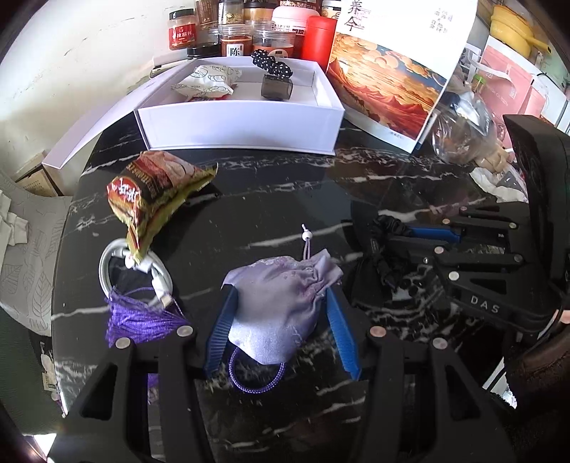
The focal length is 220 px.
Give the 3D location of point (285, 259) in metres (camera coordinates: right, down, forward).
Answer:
(0.002, 0.017, 0.125)

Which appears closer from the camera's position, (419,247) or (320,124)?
(419,247)

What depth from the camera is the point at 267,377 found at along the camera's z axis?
117mm

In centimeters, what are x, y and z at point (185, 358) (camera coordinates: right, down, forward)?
(-3.3, 4.5, 6.1)

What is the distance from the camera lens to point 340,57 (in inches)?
9.73

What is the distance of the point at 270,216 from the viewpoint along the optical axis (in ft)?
0.605

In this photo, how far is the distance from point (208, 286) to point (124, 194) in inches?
3.72

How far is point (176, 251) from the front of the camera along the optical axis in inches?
6.23

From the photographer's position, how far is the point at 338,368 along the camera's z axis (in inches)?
4.83

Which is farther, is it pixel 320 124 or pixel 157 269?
pixel 320 124

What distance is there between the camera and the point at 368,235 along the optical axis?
0.174 meters

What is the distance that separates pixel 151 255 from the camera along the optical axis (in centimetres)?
14.1

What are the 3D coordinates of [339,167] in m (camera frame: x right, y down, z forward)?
(0.064, -0.068, 0.230)

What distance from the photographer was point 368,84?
9.30 inches

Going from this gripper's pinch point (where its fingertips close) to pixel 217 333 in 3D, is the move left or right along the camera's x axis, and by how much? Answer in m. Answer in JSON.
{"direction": "left", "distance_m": 0.026}

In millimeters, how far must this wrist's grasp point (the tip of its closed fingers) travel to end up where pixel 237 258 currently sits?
47

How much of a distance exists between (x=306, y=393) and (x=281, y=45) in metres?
0.496

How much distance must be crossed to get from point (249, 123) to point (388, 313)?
21.6 centimetres

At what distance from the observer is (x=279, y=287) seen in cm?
11.1

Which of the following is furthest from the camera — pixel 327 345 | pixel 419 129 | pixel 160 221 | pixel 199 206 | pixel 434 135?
pixel 434 135

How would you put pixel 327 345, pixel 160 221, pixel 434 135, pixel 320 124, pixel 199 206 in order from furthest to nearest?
pixel 434 135 → pixel 320 124 → pixel 199 206 → pixel 160 221 → pixel 327 345

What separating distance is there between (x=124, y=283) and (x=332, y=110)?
0.244 metres

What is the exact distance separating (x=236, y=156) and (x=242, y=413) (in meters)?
0.231

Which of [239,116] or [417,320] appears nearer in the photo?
[417,320]

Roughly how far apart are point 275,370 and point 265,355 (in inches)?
1.26

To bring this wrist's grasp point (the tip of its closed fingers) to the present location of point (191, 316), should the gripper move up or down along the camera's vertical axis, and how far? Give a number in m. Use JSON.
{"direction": "down", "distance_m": 0.025}

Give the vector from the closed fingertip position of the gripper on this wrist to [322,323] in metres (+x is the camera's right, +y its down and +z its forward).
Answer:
(0.029, 0.030, 0.009)
